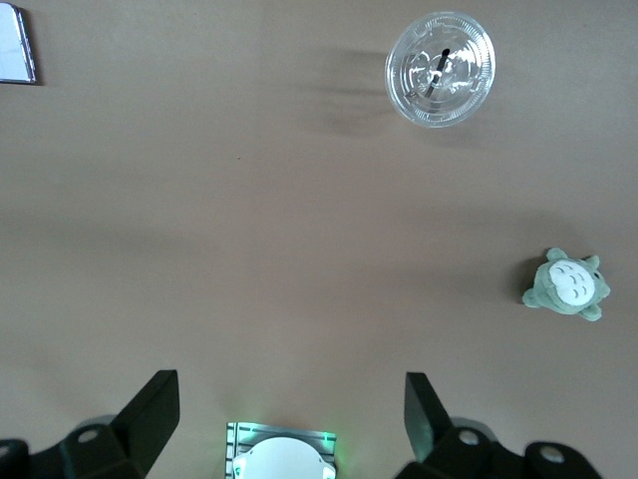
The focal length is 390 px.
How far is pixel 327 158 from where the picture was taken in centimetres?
52.1

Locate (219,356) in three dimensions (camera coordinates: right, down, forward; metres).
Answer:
(-0.169, 0.192, 0.638)

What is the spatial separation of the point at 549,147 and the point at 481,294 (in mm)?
228

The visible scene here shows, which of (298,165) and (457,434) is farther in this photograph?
(298,165)

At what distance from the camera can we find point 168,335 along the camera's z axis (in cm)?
62.7

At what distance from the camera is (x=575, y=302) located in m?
0.507

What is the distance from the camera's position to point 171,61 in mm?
485

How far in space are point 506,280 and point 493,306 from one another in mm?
46

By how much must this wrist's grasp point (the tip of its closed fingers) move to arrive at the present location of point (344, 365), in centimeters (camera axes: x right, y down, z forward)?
(4.9, 14.6, 47.3)

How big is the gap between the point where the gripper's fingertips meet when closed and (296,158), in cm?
39.8

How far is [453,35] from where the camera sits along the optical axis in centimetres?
33.9

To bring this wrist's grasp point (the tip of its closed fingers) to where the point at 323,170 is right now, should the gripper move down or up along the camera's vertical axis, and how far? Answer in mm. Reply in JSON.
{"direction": "up", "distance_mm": 156}

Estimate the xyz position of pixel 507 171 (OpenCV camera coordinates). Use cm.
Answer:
(25.3, -9.5, 52.0)

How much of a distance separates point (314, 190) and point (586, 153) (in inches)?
14.46

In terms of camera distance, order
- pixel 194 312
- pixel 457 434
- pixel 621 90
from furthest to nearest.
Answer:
pixel 194 312, pixel 621 90, pixel 457 434

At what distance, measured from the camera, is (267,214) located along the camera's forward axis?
550mm

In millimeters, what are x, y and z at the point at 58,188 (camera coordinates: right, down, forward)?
(-376, -76, 546)

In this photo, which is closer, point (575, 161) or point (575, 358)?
point (575, 161)

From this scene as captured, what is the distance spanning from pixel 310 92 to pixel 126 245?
35.1 cm

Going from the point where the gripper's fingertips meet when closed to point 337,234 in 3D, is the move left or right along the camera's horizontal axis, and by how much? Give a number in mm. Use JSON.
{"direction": "right", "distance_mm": 34}

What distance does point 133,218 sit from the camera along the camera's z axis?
55.9cm

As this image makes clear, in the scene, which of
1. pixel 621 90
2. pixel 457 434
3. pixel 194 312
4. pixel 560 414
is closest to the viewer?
pixel 457 434

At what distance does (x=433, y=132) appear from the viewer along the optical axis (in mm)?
506

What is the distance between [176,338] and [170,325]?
2.5 centimetres

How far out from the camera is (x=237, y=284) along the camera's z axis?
23.25 inches

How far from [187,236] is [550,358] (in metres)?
0.605

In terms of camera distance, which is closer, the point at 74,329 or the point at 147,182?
the point at 147,182
